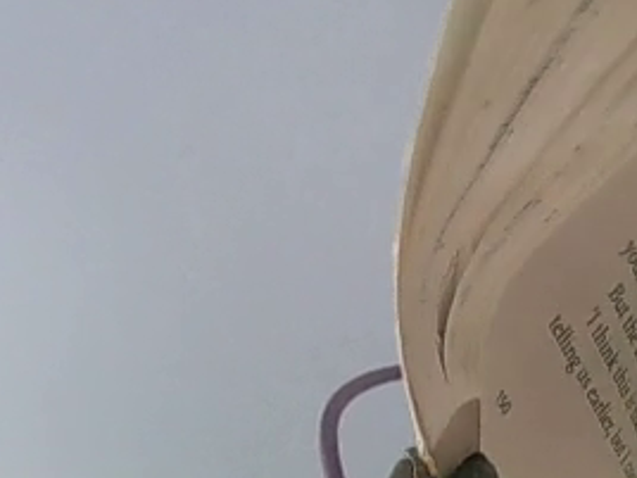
The spot at pixel (x=329, y=341) lies at roughly 26.7 in from the camera.
The spot at pixel (x=564, y=48) sits 6.0 in from the camera.
Of the pair the spot at pixel (x=585, y=319) and the spot at pixel (x=331, y=310), the one farther out is the spot at pixel (x=331, y=310).
